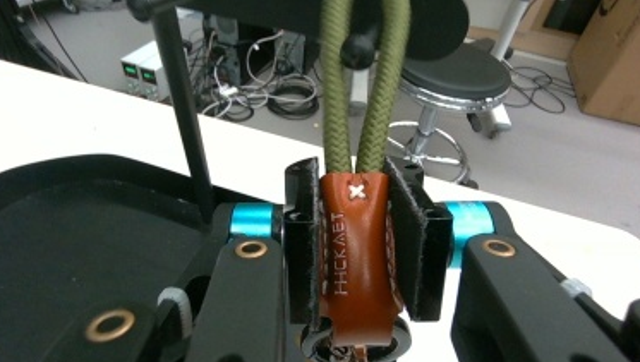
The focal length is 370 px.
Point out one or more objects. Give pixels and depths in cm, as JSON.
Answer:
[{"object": "small stand", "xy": [182, 105], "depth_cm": 19.0}]

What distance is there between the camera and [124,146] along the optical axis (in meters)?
0.337

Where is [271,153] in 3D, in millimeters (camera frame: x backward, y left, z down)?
(-375, 48, -28)

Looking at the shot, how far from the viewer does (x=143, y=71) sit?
136.2 cm

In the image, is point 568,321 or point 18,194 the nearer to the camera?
point 568,321

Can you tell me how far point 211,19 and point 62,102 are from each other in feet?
3.974

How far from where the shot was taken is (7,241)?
252mm

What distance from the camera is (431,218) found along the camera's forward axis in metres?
0.072

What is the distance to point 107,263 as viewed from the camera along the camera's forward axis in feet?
0.815

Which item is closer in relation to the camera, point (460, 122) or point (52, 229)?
point (52, 229)

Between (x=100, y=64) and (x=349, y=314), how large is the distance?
1991mm

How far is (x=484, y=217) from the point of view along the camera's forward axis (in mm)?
78

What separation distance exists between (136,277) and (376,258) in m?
0.213

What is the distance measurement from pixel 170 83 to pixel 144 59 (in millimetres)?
1400

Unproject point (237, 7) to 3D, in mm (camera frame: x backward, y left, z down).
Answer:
(-135, 30, -63)

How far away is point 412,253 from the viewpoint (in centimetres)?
7.7

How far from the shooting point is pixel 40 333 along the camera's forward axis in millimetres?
212

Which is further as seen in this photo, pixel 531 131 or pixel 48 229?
pixel 531 131
